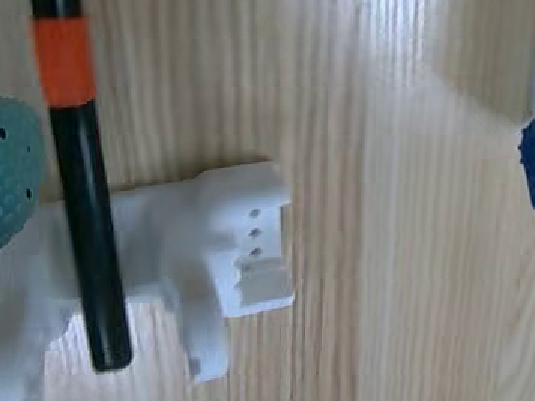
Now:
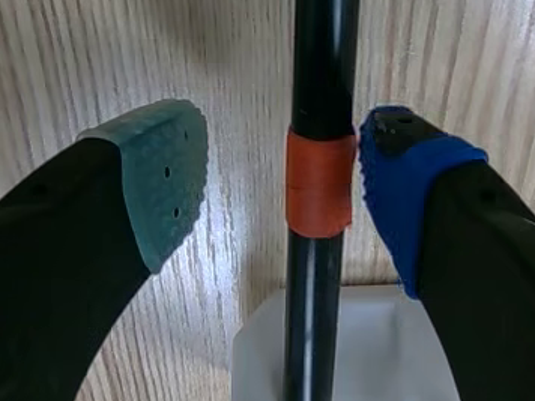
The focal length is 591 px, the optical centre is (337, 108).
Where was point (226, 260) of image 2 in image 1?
out of view
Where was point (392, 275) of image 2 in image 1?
[148, 178]
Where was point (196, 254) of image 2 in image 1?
out of view
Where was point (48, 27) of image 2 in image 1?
out of view
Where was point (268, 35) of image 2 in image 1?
out of view
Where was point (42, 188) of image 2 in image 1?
on the gripper
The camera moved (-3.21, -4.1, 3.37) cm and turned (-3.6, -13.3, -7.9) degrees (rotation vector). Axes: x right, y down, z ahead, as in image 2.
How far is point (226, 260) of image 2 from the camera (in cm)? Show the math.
In image 1: out of view, so can't triangulate
Estimated depth ~ 15.3 cm
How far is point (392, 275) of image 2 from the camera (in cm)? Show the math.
In image 1: (148, 178)
Lens distortion: small
Corrected for the turn = (148, 178) rotated by (3.6, 13.3, 7.9) degrees = (286, 122)
Shift in y = 122 - 275 = -153 px
Pixels from centre = 122 - 108 = 14 px
Depth = (focal length * move down - pixels from centre * move ahead) / shift = (591 * (-4.1) - 14 * 3.37) / (-153) = (-2423.1 - 47.18) / (-153) = -2470.28 / (-153) = 16.1 cm
